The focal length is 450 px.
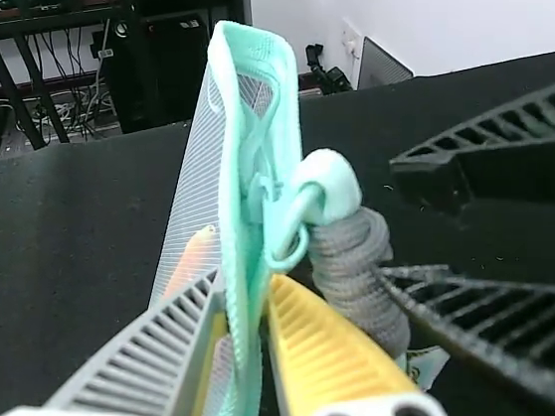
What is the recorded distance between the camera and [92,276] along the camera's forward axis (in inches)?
12.81

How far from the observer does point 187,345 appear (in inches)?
3.59

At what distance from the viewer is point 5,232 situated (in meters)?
0.358

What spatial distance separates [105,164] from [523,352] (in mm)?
400

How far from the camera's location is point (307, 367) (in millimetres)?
86

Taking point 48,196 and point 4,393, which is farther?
point 48,196

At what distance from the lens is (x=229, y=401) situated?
0.111m

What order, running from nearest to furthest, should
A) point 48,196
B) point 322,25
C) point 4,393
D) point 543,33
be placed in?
point 4,393
point 48,196
point 543,33
point 322,25

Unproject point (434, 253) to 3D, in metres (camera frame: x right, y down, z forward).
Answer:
(0.115, 0.034, 0.339)

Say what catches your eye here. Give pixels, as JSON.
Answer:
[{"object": "pouch", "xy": [243, 150]}]

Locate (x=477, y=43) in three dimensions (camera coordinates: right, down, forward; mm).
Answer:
(479, -395, 1102)

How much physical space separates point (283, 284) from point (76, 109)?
1.851 meters

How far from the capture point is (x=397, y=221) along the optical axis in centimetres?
36.0

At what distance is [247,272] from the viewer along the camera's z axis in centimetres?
11.0

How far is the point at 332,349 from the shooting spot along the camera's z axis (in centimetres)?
9.0

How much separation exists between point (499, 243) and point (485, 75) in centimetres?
23.2

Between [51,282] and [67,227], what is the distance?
5.3 cm

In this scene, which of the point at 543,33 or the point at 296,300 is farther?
the point at 543,33
